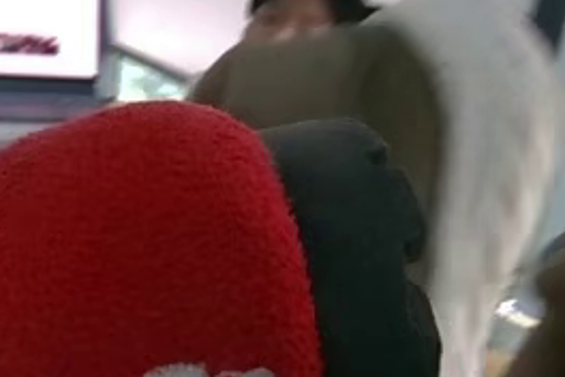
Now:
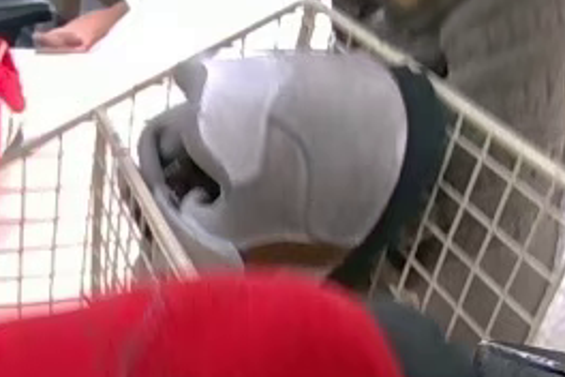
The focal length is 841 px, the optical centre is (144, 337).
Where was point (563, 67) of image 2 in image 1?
hidden
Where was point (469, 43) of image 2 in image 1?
hidden
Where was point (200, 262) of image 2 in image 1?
out of view
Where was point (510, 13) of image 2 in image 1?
hidden
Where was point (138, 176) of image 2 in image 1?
out of view
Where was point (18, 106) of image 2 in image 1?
out of view
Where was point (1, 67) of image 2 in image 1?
out of view
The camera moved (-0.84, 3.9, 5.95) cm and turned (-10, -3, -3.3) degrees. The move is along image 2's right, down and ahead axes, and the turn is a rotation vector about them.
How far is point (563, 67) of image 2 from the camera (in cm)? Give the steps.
Same point in image 1: hidden, so can't triangulate
Estimated depth ≈ 22.2 cm
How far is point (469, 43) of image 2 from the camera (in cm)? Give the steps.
Same point in image 1: hidden, so can't triangulate
Estimated depth ≈ 23.0 cm
